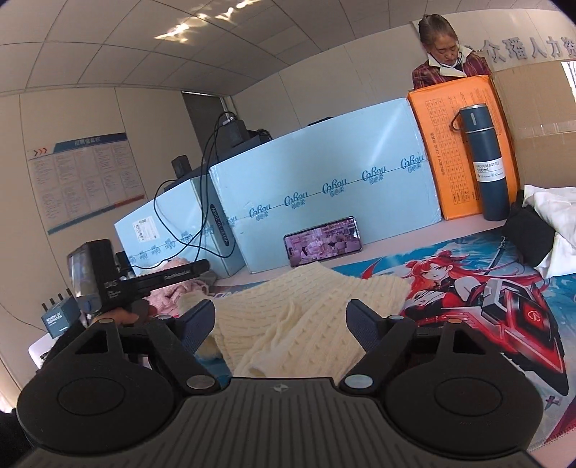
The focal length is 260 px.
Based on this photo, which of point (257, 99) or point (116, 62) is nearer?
point (116, 62)

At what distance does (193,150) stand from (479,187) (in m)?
3.474

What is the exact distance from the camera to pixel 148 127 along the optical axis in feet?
8.924

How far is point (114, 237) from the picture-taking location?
2193 millimetres

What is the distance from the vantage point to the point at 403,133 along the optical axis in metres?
0.487

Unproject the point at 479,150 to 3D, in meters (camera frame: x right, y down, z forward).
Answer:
(0.378, -0.168, 0.382)

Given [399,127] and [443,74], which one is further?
[443,74]

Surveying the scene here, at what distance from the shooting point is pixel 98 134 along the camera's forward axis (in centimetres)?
213.4

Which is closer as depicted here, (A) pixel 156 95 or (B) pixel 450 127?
(B) pixel 450 127

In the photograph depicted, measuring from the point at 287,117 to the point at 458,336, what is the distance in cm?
446.1

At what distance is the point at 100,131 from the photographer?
2144 mm

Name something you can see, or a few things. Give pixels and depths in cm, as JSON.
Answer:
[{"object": "light blue boxes", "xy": [324, 172], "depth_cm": 55.3}]

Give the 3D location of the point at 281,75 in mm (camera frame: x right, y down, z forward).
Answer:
(46, -2700, 3844)

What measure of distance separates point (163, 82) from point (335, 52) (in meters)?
2.594

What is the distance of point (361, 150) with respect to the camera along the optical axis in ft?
1.706

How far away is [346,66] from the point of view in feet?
11.190

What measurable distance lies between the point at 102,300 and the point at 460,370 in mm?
297

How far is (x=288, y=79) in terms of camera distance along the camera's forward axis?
150.67 inches
